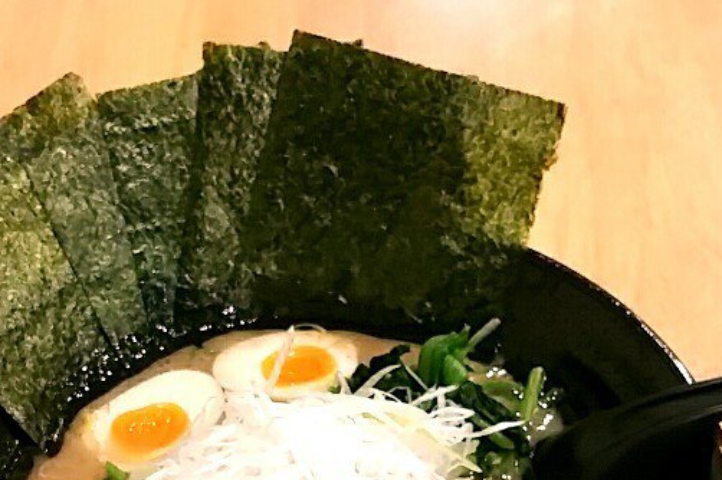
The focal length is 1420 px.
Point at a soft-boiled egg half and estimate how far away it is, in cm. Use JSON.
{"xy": [286, 362], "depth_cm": 49.3}
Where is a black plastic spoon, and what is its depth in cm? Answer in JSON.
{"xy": [626, 447], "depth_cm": 41.2}
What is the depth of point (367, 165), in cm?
47.9
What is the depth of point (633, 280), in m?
0.523
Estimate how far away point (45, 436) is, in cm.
47.3
